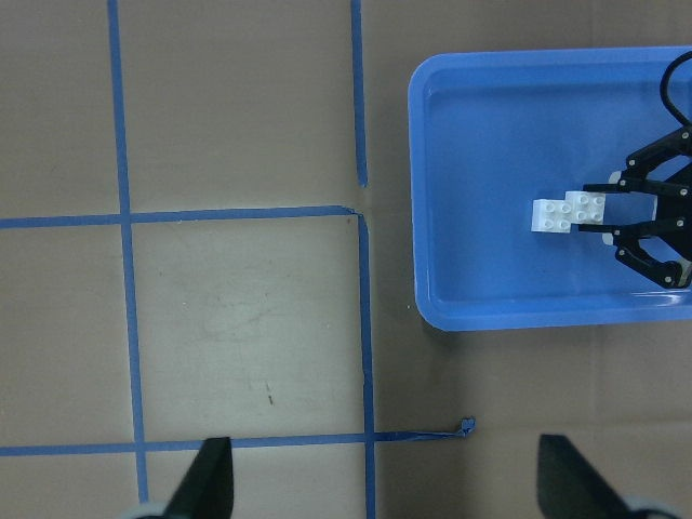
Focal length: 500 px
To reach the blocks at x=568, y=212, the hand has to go right.
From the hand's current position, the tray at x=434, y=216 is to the right.
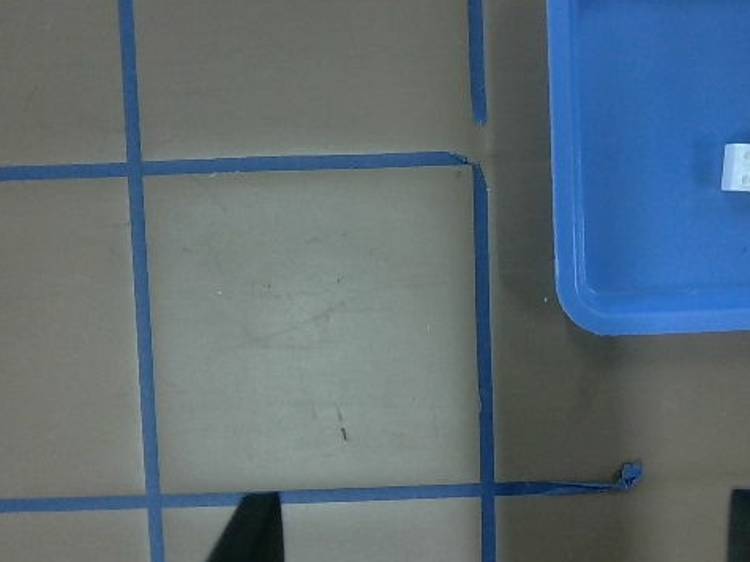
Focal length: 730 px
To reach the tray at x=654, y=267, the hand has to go right.
